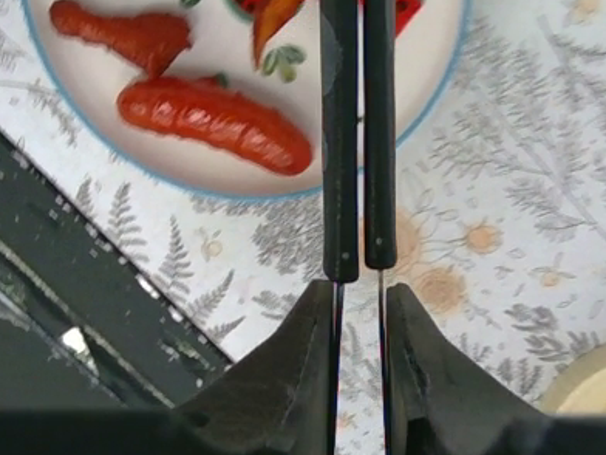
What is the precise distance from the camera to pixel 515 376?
1.271ft

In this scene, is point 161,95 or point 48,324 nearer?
point 161,95

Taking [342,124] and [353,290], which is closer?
[342,124]

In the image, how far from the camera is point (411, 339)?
0.338 feet

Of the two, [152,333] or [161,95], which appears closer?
[161,95]

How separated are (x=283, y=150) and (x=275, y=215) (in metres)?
0.054

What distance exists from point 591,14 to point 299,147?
0.164 metres

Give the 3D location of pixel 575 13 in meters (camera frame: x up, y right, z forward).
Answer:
(0.109, 0.138, 0.324)

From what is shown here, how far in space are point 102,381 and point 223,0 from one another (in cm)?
21.9

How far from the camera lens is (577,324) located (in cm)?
37.6

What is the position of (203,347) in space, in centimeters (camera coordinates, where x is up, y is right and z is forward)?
(-6.7, -5.5, 38.5)

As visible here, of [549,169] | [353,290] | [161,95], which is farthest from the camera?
[353,290]

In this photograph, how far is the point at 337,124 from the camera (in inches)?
4.42

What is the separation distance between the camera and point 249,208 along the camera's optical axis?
1.179ft

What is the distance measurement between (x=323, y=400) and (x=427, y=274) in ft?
0.923

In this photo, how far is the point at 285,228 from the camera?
1.190ft

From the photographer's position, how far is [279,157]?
31.7 cm

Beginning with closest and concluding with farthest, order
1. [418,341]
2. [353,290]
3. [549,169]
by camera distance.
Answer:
[418,341]
[549,169]
[353,290]

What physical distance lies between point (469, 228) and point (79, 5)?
0.222 m

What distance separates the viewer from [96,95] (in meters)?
0.324

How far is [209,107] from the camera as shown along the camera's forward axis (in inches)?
12.19

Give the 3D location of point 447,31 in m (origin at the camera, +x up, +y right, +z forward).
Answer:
(0.094, 0.069, 0.312)
